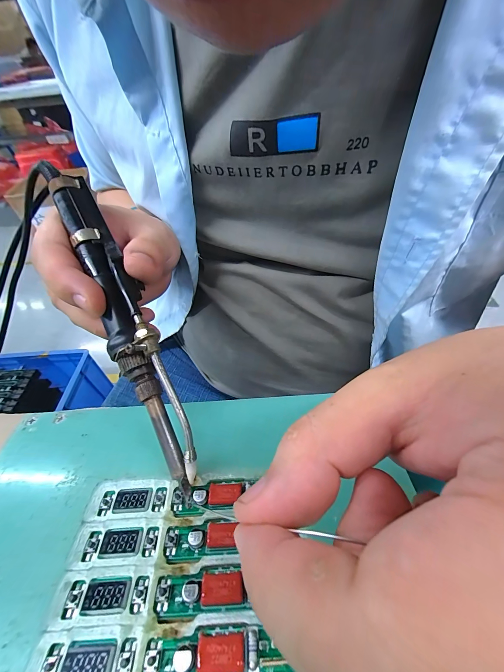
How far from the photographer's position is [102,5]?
0.142 m

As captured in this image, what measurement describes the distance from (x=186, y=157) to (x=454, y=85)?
15.5 cm

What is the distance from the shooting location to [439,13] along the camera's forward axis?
0.112m

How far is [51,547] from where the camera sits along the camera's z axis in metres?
0.116

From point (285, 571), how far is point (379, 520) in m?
0.028

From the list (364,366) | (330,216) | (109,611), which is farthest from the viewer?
(364,366)

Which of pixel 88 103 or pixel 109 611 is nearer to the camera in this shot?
pixel 109 611

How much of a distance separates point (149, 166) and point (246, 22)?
0.152 metres

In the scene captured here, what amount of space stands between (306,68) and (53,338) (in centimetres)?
154.6

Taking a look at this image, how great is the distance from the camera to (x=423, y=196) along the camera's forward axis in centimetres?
14.6

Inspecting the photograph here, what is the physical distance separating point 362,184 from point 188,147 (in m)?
0.122

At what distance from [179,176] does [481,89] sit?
173 millimetres

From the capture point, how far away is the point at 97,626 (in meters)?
0.098

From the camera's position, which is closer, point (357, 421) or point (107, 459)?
point (357, 421)

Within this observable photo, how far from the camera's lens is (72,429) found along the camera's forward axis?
162 mm

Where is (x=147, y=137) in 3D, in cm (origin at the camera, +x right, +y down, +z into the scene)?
(-7.6, -14.4, 19.5)

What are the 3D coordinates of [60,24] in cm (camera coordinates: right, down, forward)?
(-13.2, -21.5, 18.6)

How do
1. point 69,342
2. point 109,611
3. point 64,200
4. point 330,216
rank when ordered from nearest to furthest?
point 109,611, point 64,200, point 330,216, point 69,342

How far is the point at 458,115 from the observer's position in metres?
0.126

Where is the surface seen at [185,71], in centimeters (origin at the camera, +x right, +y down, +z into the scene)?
(-4.0, -16.1, 16.4)

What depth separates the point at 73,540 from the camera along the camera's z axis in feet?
0.389

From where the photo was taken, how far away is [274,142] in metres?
0.162

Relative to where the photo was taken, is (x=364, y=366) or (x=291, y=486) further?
(x=364, y=366)
